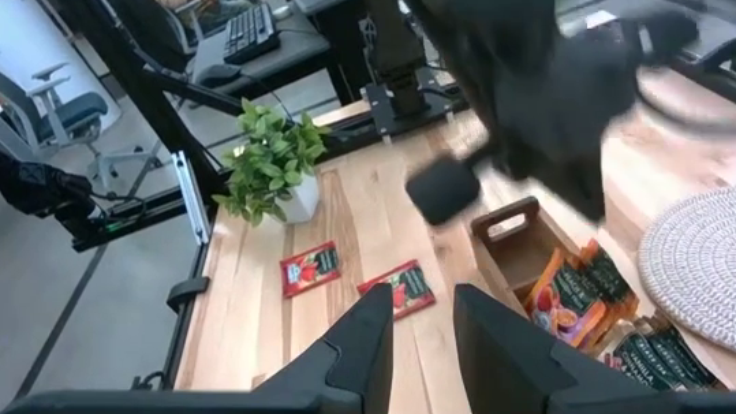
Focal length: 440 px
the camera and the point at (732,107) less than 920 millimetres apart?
Yes

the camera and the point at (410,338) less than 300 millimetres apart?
No

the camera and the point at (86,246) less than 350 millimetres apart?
No

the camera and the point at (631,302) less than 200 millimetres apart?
No

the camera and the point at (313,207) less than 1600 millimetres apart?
Yes

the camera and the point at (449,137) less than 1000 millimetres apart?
Yes

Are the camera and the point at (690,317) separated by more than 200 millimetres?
Yes

